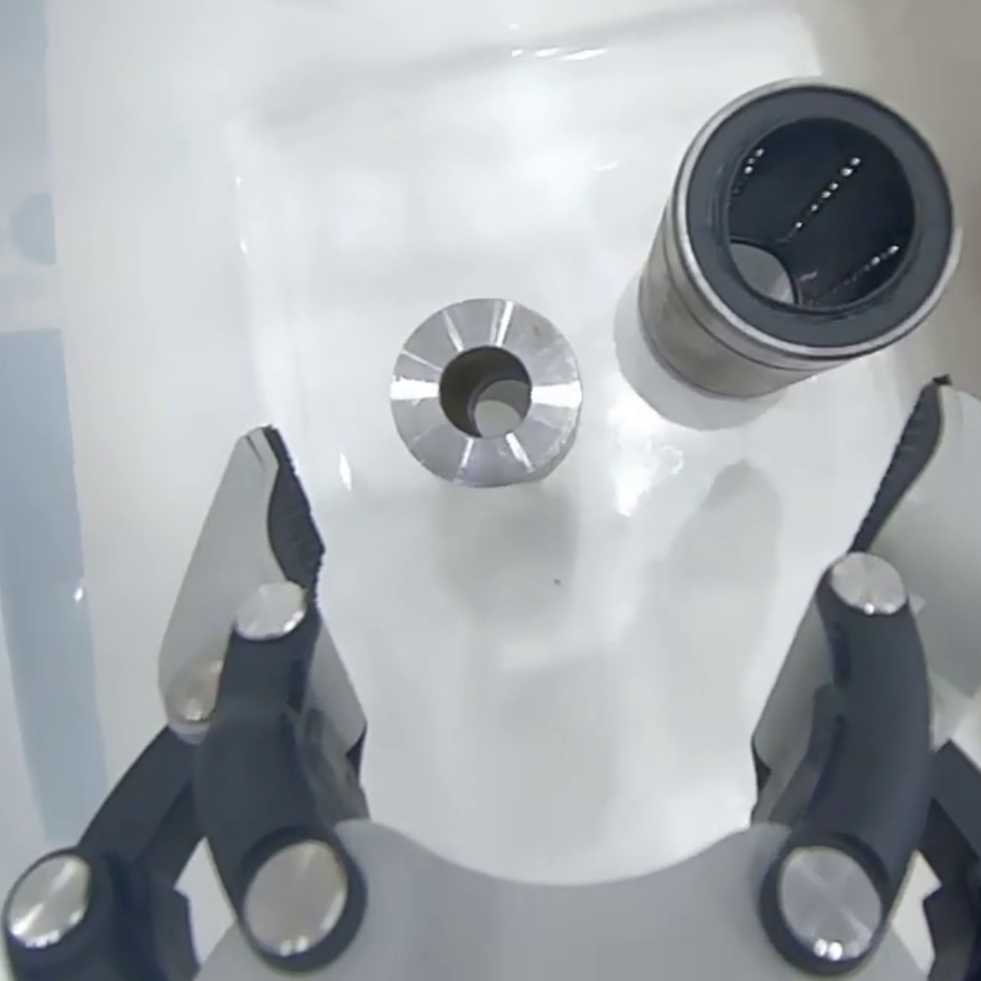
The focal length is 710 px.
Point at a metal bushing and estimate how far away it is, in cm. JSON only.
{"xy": [806, 242], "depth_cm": 15.5}
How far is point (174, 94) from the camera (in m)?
0.185
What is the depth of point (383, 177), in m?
0.195
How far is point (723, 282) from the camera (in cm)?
12.3
